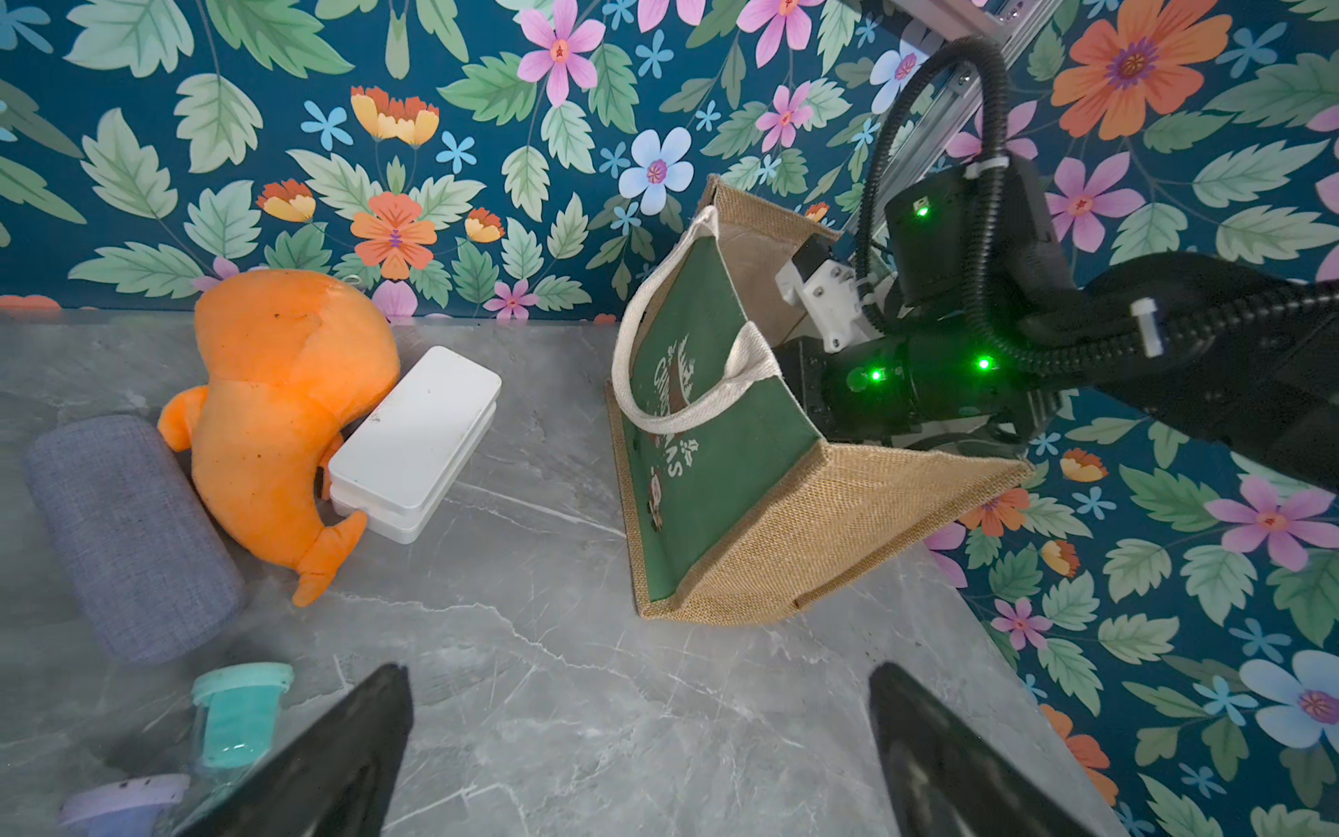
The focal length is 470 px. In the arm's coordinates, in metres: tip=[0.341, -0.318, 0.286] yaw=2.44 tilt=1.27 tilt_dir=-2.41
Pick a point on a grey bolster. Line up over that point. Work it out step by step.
Grey bolster: pixel (131, 536)
Where the gripper would land: (464, 828)
Gap right in the image ≈ -0.216 m
Gap up in the image ≈ 0.108 m
Image right, in the arm's axes = (cos(yaw), sin(yaw)) = (cos(2.44), sin(2.44)) = (-0.764, 0.645)
Image up, in the arm's axes = (-sin(yaw), cos(yaw)) = (-0.645, -0.764)
Move = gap right * image right + gap up * image up = -0.216 * (-0.764, 0.645) + 0.108 * (-0.645, -0.764) = (0.095, -0.222) m
Target = tip + move = (0.341, -0.318) + (0.095, -0.222) = (0.436, -0.540) m
Length of the move = sqrt(0.095^2 + (-0.222)^2) = 0.241 m
Already lined up (within 0.02 m)? 0.241 >= 0.02, so no
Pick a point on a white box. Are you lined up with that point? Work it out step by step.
White box: pixel (417, 441)
Where the gripper would land: (464, 828)
Gap right in the image ≈ -0.095 m
Gap up in the image ≈ 0.199 m
Image right, in the arm's axes = (cos(yaw), sin(yaw)) = (cos(2.44), sin(2.44)) = (-0.764, 0.645)
Image up, in the arm's axes = (-sin(yaw), cos(yaw)) = (-0.645, -0.764)
Move = gap right * image right + gap up * image up = -0.095 * (-0.764, 0.645) + 0.199 * (-0.645, -0.764) = (-0.056, -0.213) m
Target = tip + move = (0.341, -0.318) + (-0.056, -0.213) = (0.285, -0.531) m
Length of the move = sqrt((-0.056)^2 + (-0.213)^2) = 0.220 m
Lined up (within 0.02 m)? 0.220 >= 0.02, so no
